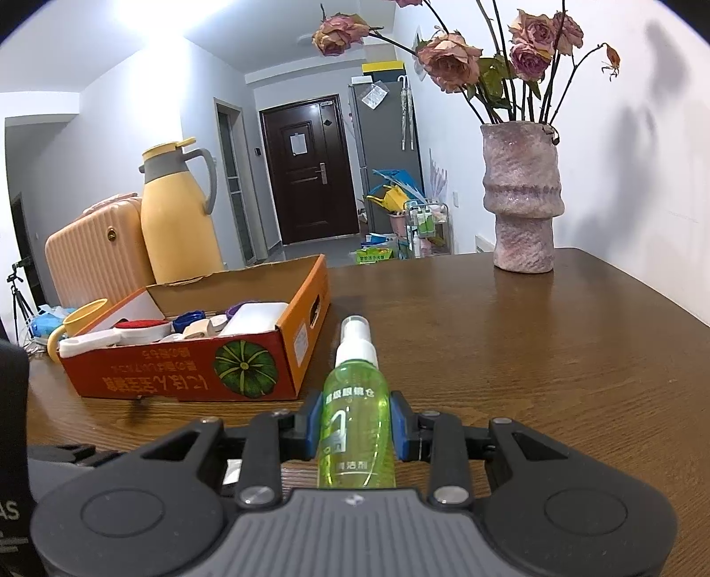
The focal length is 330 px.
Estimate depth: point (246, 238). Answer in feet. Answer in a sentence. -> Looking through the camera, point (246, 238) is about 12.6 ft away.
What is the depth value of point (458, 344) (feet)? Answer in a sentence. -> From the viewpoint of this photo, point (458, 344) is 1.1 ft away.
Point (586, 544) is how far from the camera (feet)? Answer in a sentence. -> Relative to the camera, point (586, 544) sits at a depth of 0.1 ft.
